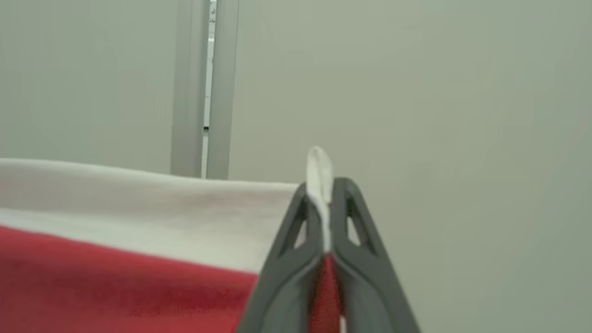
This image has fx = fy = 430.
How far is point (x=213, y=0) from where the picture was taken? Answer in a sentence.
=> Seen from the camera, point (x=213, y=0) lies at a depth of 58.9 centimeters.
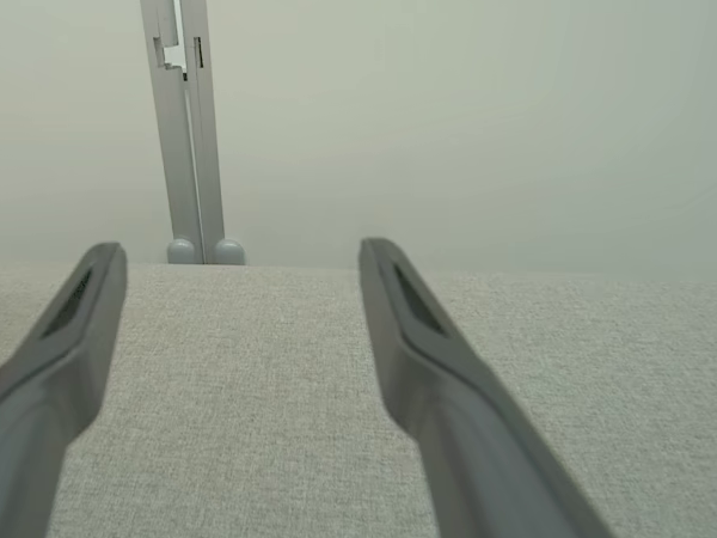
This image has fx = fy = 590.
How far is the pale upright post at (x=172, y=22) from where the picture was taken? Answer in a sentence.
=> Seen from the camera, the pale upright post at (x=172, y=22) lies at a depth of 63.2 centimeters.
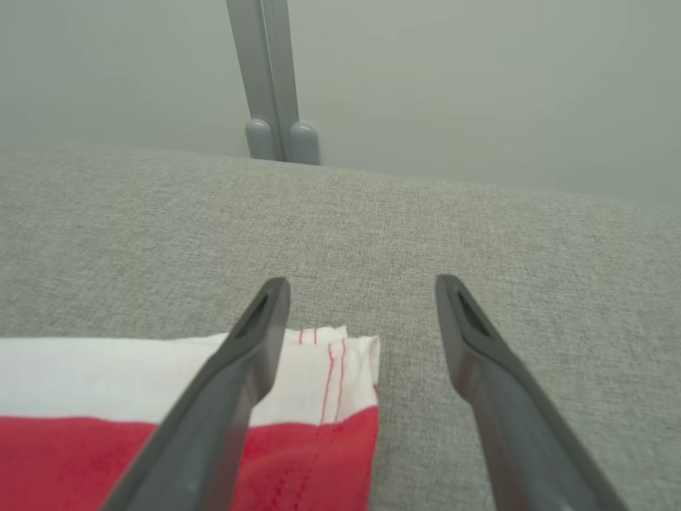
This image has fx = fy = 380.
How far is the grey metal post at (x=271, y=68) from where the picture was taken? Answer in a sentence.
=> Seen from the camera, the grey metal post at (x=271, y=68) lies at a depth of 48.4 centimeters.
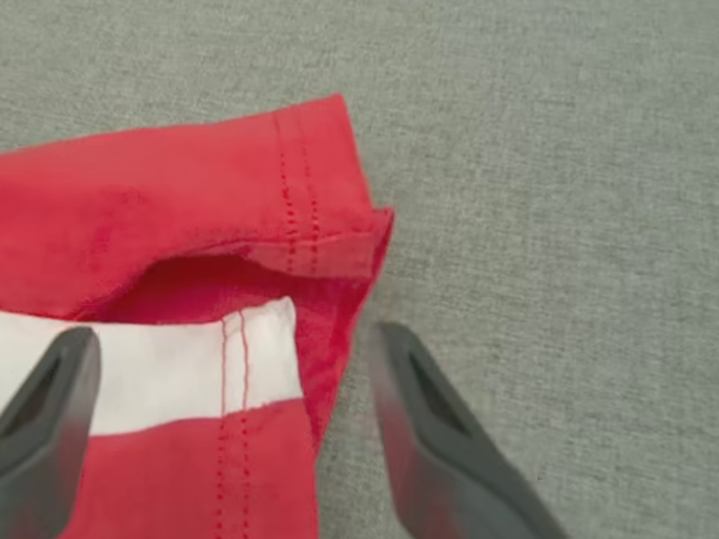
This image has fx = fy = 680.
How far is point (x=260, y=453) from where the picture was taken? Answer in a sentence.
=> Seen from the camera, point (x=260, y=453) lies at a depth of 12.6 centimeters.
